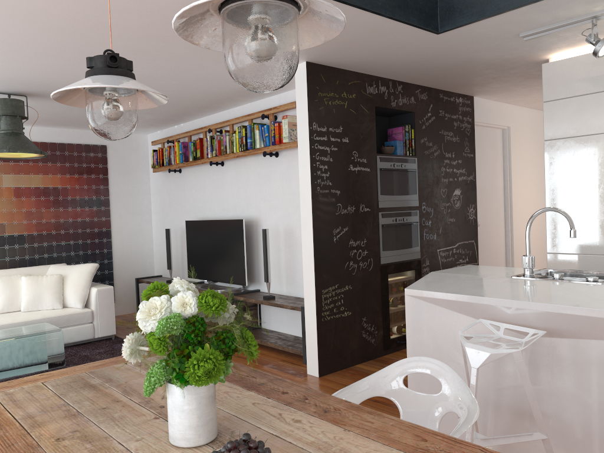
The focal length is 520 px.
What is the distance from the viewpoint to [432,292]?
9.34ft

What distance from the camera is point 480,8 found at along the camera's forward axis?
3.29 meters

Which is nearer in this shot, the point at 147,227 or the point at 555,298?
the point at 555,298

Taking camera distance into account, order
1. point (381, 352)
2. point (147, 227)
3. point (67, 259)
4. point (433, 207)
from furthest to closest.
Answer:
1. point (147, 227)
2. point (67, 259)
3. point (433, 207)
4. point (381, 352)

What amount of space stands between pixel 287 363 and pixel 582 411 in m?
2.66

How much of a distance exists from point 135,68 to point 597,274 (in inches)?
140

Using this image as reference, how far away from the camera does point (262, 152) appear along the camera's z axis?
5226mm

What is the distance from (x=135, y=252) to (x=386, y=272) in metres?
4.06

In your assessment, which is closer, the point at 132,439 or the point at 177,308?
the point at 177,308

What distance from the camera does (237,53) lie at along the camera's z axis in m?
1.07

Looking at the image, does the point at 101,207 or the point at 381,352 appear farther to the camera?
the point at 101,207

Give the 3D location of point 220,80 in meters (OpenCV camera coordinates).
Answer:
(-0.71, -1.28, 4.58)

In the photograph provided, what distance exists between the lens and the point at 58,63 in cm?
390

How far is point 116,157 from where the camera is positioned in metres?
7.16

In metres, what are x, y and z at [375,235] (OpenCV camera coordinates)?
(0.65, 0.08, 4.63)

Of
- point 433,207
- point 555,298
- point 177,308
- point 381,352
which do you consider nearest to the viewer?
point 177,308

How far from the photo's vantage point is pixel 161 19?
3095 mm

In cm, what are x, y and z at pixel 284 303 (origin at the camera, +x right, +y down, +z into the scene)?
(-17, 71, 484)

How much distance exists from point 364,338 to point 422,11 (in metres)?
2.64

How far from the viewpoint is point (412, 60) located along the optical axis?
4.20m

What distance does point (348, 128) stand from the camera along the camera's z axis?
441 centimetres

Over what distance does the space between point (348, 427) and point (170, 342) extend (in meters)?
0.55

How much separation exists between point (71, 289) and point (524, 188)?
17.8 ft
